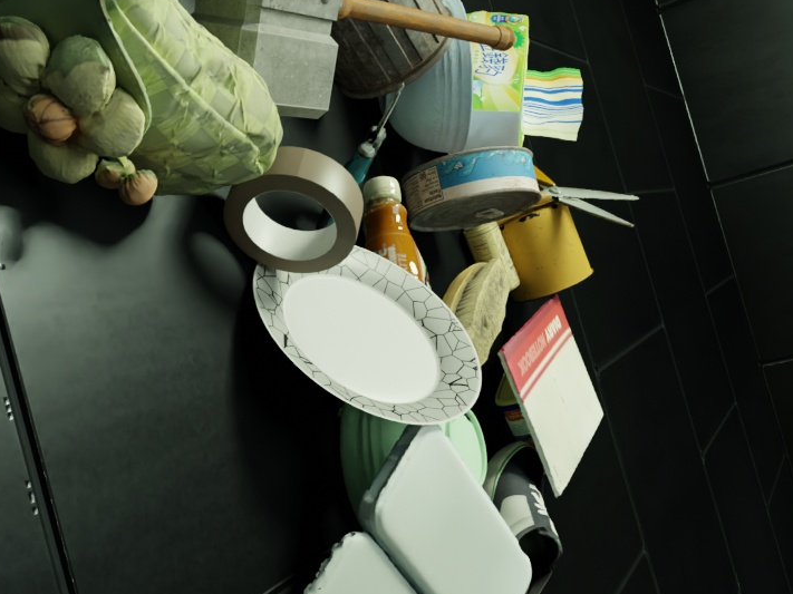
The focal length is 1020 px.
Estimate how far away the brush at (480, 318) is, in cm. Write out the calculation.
Edge pixels: (518, 276), (478, 362)
True size across the view ≈ 9.4 cm
Apparent size = √((518 - 478)² + (362 - 276)²) = 95 px
Depth = focal length × true size / apparent size = 1020 × 9.4 / 95 = 100.9 cm
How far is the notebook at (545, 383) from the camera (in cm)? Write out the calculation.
Edge pixels: (556, 295), (559, 496)
True size across the view ≈ 20.8 cm
Apparent size = √((559 - 556)² + (496 - 295)²) = 201 px
Depth = focal length × true size / apparent size = 1020 × 20.8 / 201 = 105.6 cm
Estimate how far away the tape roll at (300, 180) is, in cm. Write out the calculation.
Edge pixels: (223, 208), (363, 208)
True size across the view ≈ 9.7 cm
Apparent size = 363 - 223 = 140 px
Depth = focal length × true size / apparent size = 1020 × 9.7 / 140 = 70.7 cm
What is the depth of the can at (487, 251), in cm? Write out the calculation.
Edge pixels: (485, 223), (511, 289)
True size across the view ≈ 7.8 cm
Apparent size = √((511 - 485)² + (289 - 223)²) = 71 px
Depth = focal length × true size / apparent size = 1020 × 7.8 / 71 = 112.1 cm
